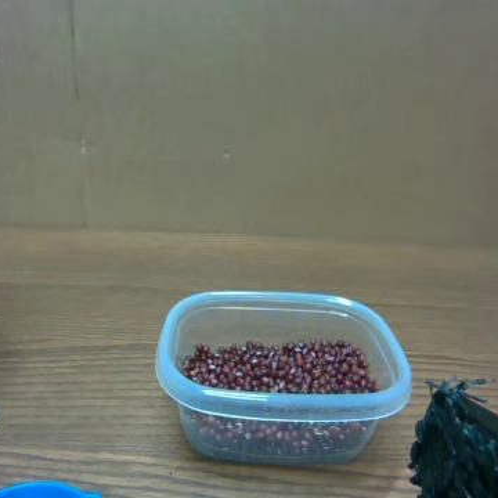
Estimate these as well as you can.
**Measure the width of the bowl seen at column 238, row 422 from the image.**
Best guess: 15.0 cm.

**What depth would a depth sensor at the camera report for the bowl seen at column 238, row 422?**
The camera is 26.1 cm from the bowl seen at column 238, row 422.

